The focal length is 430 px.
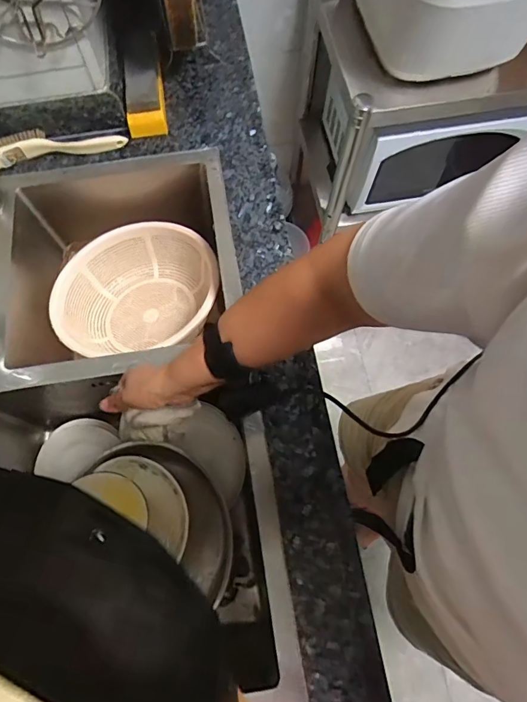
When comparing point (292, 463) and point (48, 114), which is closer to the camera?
point (292, 463)

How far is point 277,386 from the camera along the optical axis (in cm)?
46.8

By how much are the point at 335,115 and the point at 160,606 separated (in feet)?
3.380

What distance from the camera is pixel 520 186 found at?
0.634 ft

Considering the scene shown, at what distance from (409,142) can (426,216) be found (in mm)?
673

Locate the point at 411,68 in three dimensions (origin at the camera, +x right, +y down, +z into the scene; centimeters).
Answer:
(25.1, -48.8, 73.3)

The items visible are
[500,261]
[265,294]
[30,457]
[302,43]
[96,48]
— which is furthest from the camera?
[302,43]

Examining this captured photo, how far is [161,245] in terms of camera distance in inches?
30.04

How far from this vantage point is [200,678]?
46.4cm

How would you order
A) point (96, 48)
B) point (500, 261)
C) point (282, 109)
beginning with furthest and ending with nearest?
point (282, 109)
point (96, 48)
point (500, 261)

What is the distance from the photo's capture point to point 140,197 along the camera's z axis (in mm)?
751

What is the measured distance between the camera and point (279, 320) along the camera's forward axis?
1.305ft

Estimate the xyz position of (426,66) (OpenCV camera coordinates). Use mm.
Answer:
(274, -486, 726)

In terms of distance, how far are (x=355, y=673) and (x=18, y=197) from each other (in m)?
0.795

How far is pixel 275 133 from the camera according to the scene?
4.226 feet

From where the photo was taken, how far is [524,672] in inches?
9.54

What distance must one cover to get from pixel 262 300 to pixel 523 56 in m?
0.705

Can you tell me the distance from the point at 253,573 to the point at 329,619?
8.94 inches

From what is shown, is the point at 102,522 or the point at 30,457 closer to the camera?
the point at 102,522

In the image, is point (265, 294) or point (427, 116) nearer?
point (265, 294)

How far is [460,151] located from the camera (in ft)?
3.064

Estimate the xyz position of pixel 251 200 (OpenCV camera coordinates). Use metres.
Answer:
(-0.022, -0.239, 0.666)

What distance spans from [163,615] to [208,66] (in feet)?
2.816
